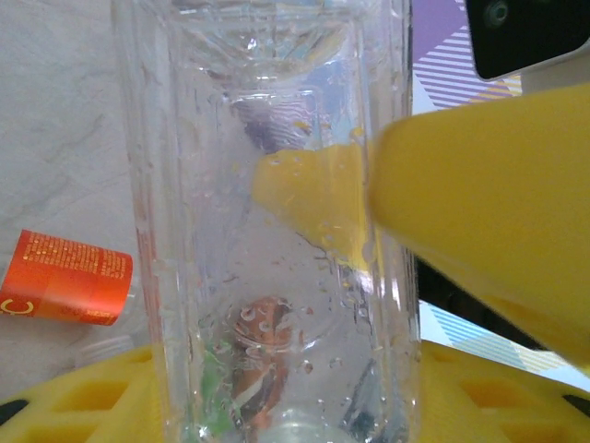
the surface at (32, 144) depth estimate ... 329 millimeters.
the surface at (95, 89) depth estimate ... 408 millimeters.
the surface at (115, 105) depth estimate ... 420 millimeters.
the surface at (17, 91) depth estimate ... 340 millimeters.
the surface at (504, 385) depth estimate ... 70 millimeters.
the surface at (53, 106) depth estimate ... 360 millimeters.
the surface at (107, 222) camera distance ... 348 millimeters.
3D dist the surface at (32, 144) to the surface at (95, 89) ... 113 millimeters.
